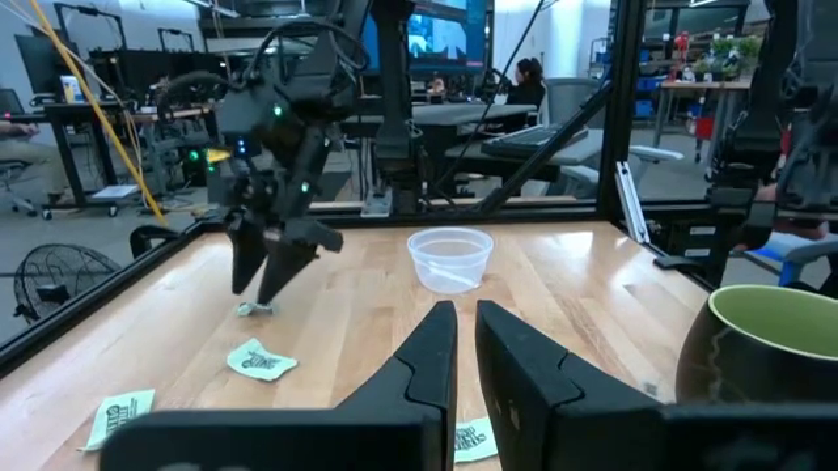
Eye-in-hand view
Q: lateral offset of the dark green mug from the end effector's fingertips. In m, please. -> I'd say 0.174 m right.
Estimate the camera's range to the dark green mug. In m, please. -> The dark green mug sits about 0.228 m away.
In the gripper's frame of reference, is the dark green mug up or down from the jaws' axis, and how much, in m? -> Target offset 0.077 m down.
